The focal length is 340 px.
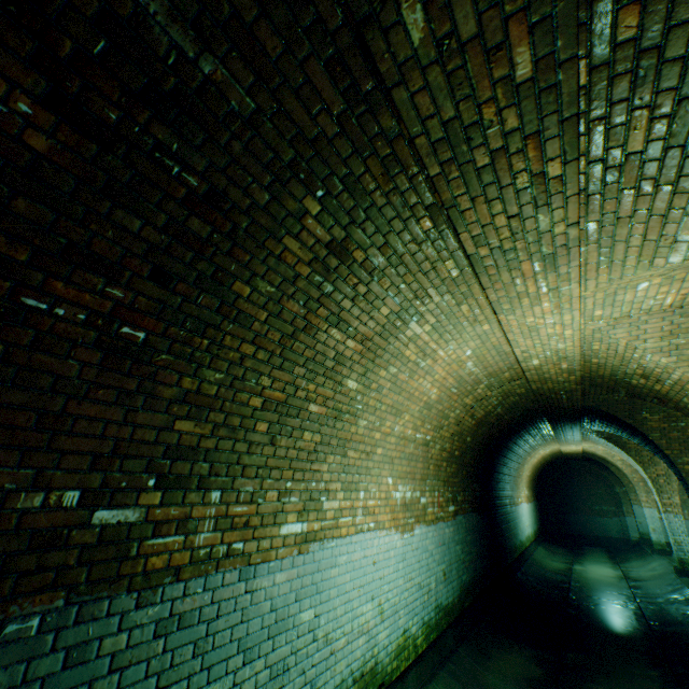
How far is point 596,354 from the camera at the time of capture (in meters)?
5.15

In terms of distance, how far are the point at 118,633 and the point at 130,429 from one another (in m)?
1.12

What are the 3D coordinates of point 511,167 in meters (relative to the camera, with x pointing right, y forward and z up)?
(1.04, 2.13, 1.10)

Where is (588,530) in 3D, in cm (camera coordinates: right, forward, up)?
(1428, 2017, -1087)

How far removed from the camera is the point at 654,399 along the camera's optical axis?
5.95 meters

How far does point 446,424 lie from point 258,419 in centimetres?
438

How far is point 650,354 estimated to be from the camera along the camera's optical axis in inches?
177

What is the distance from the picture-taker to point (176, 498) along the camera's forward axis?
7.54 feet

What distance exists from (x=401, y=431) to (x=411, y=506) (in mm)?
1381

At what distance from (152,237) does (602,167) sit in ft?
9.14

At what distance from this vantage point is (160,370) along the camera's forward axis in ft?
7.18

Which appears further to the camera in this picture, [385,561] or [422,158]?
[385,561]

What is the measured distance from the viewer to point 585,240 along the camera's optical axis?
2.88m

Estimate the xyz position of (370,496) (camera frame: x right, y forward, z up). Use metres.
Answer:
(0.34, 4.43, -1.96)

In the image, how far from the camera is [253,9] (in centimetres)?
147

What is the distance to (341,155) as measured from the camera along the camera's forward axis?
2.09 meters

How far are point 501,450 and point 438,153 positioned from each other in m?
10.5

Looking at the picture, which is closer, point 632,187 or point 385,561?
point 632,187

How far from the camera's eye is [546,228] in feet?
8.60

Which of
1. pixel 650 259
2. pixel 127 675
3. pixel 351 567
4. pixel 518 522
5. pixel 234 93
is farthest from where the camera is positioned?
pixel 518 522

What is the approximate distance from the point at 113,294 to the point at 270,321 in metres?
1.06

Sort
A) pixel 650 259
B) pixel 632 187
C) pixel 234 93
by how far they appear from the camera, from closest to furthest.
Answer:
pixel 234 93, pixel 632 187, pixel 650 259

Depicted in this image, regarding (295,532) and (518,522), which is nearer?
(295,532)
